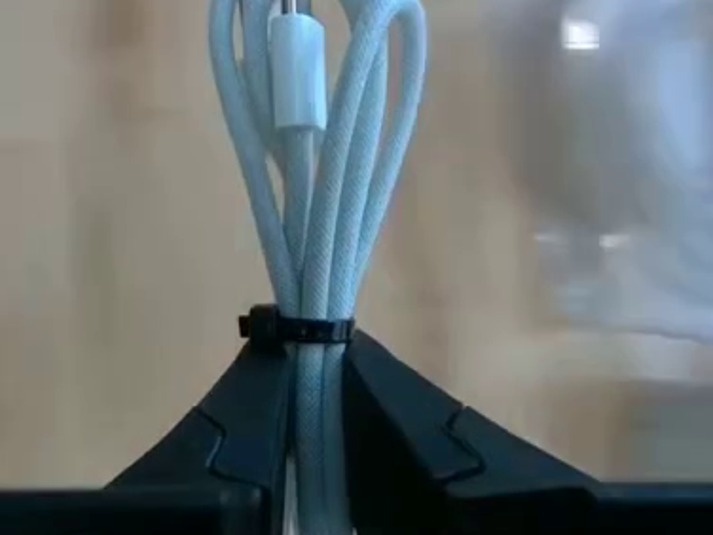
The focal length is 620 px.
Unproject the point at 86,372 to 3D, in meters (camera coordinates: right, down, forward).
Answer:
(-0.085, 0.033, 0.185)

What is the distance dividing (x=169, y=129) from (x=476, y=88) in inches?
5.48

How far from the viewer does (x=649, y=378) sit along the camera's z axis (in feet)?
1.02

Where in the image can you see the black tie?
(291, 327)

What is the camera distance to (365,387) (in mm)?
84

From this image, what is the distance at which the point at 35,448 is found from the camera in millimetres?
176

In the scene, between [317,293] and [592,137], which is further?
[592,137]

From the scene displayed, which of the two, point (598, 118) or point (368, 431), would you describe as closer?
point (368, 431)

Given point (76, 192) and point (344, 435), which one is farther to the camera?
point (76, 192)

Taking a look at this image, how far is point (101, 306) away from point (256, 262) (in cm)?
5.6

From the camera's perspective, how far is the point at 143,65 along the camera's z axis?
0.663 ft

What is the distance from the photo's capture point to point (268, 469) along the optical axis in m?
0.06

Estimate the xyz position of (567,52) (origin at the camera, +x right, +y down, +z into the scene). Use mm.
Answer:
(97, -100, 302)

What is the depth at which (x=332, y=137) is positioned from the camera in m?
0.10

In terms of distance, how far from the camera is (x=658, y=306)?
12.13 inches

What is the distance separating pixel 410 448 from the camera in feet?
0.23

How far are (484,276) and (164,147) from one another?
142 millimetres

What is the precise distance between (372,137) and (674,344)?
27.5 cm
